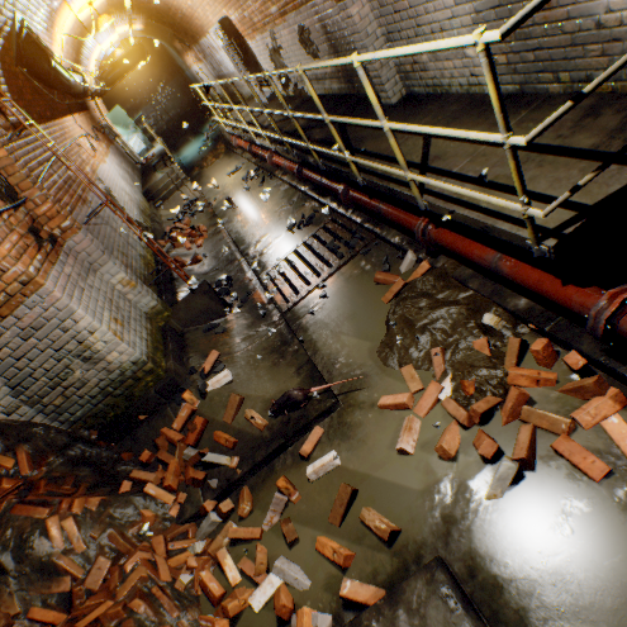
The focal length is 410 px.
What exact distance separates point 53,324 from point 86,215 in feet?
9.99

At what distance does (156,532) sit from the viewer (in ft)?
12.3

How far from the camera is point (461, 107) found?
4.50 metres

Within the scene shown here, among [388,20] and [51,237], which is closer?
[51,237]

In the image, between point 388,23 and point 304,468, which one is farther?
point 388,23

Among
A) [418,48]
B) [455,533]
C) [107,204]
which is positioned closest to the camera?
[418,48]

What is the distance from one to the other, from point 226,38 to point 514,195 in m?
9.63

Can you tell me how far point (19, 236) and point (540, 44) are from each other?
16.2 feet

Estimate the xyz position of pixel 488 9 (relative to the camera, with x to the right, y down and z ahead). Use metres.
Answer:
(1.48, -2.54, 3.70)

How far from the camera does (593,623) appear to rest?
6.46 feet

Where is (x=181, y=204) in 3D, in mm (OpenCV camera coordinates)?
(-3913, -3151, 12301)

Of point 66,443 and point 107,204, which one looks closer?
point 66,443

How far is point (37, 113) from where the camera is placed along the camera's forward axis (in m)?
7.30

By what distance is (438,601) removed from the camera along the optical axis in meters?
2.27

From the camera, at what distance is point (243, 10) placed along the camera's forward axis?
8666 mm

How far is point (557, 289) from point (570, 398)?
30.2 inches

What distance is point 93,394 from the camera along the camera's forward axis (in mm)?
4517

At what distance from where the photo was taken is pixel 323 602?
273 cm

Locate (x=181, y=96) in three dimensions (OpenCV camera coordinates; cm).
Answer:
(-786, -1270, 2528)

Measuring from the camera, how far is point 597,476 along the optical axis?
2.37m

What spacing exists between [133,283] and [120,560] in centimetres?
336

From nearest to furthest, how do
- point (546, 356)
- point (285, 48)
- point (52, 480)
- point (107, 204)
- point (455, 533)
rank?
point (455, 533) → point (546, 356) → point (52, 480) → point (107, 204) → point (285, 48)

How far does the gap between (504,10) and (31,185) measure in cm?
493
